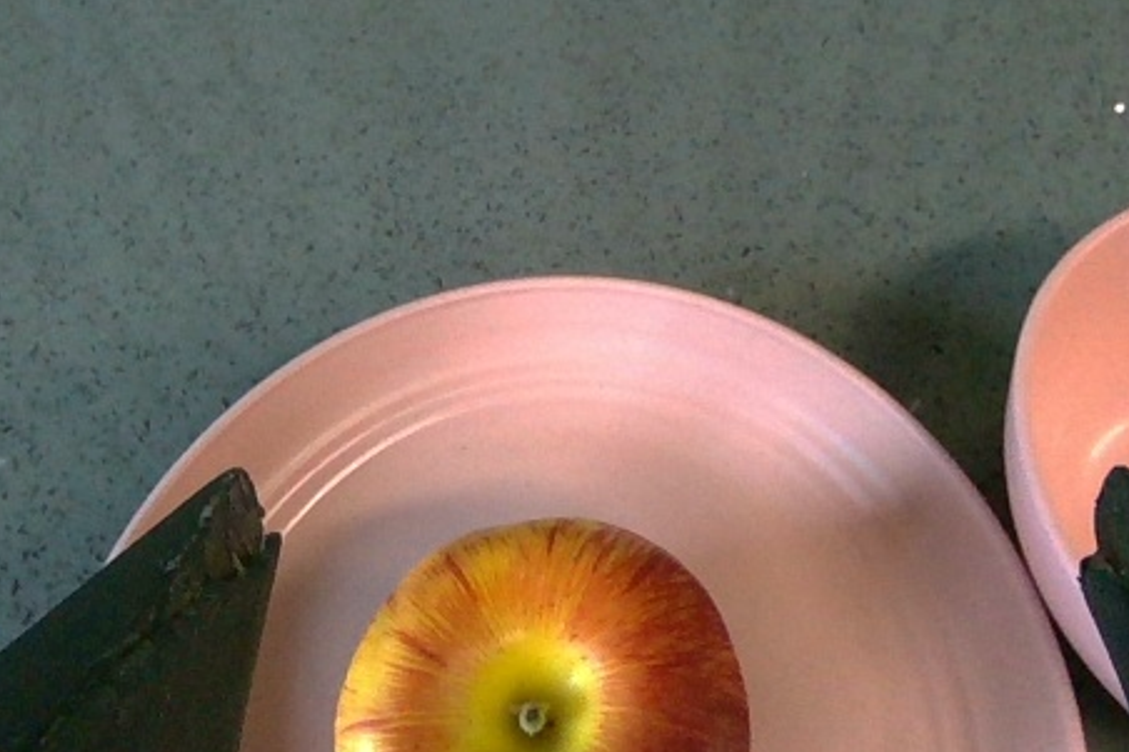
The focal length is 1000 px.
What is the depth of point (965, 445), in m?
0.24
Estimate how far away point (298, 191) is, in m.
0.30
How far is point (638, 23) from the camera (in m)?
0.34
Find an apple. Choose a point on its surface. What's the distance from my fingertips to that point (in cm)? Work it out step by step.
Where the fingertips would meet: at (656, 484), depth ~ 10.2 cm
Apple: at (545, 703), depth ~ 15.2 cm
Ahead = object depth - fingertip depth = 15.2 - 10.2 = 5.0 cm
Right of the fingertips ~ -1.2 cm
Down from the fingertips ~ 4.4 cm
Distance = sqrt(ahead**2 + right**2 + down**2) = sqrt(5.0**2 + (-1.2)**2 + 4.4**2) = 6.8 cm
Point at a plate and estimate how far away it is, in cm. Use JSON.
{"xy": [660, 410], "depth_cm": 24.2}
